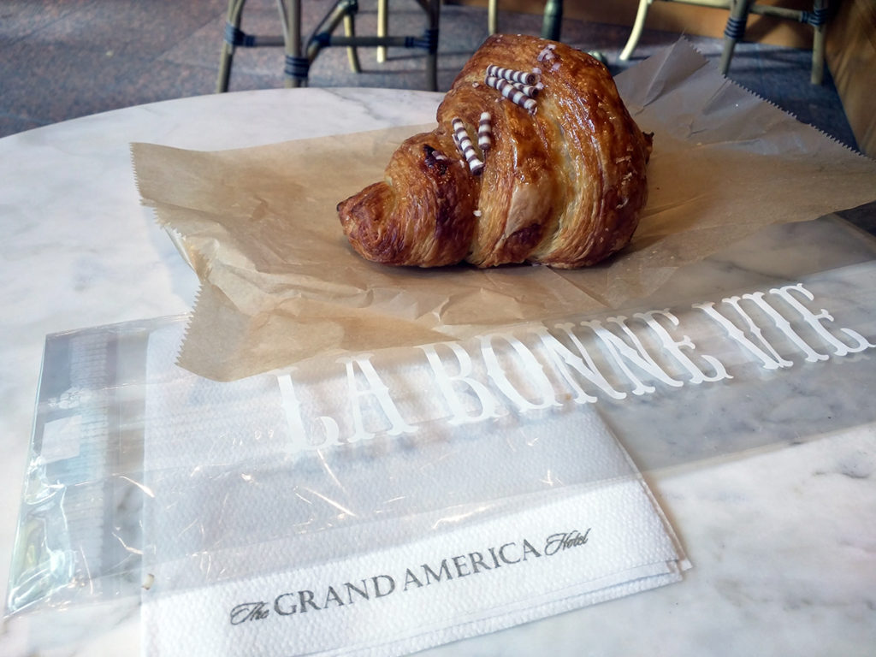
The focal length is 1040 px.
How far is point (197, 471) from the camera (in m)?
0.34
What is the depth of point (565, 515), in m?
0.33
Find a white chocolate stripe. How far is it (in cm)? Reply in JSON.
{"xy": [466, 146], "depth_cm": 42.6}
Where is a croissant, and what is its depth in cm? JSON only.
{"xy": [511, 168], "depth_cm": 41.7}
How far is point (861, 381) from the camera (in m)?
0.39
